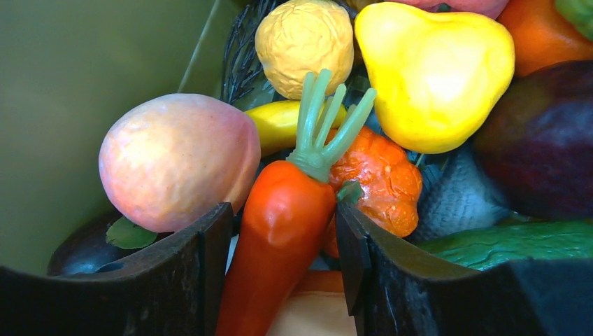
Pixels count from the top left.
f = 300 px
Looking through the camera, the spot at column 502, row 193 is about 157 mm away.
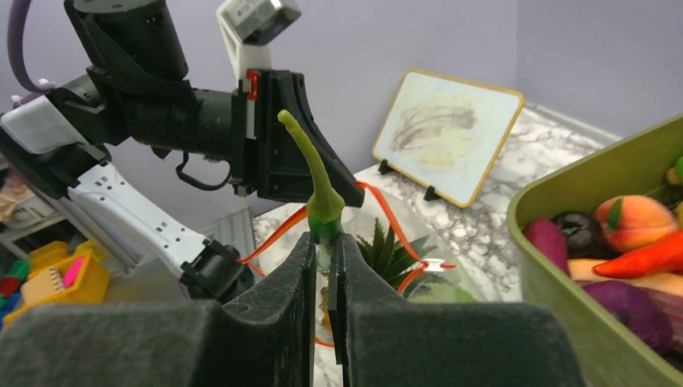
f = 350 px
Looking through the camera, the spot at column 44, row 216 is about 1712 mm away.
